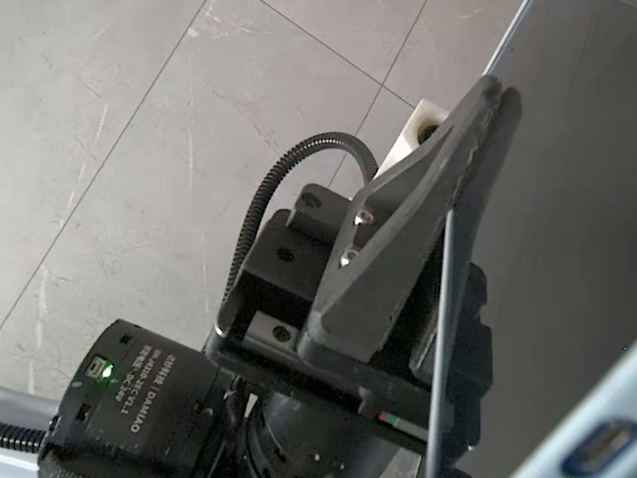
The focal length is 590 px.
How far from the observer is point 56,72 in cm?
75.1

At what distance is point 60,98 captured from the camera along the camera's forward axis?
0.75 m

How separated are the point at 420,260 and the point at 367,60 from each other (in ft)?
2.30

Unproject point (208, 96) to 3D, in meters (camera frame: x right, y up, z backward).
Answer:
(-0.134, 0.174, -0.782)

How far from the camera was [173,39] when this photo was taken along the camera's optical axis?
0.77 meters

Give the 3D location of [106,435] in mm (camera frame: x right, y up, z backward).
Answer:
(-71, -63, -231)

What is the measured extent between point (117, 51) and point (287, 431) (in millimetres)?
660

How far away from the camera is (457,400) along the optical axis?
0.316 feet

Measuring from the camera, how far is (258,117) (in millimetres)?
793

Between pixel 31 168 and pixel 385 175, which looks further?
pixel 31 168

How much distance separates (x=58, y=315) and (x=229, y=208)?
0.22m

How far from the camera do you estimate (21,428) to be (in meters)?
0.34

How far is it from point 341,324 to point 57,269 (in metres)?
0.66

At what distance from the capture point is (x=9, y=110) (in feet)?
2.44

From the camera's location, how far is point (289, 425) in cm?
20.8

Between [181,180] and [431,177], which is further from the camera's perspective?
[181,180]

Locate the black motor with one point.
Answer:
[143,409]

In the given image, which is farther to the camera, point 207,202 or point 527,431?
point 207,202
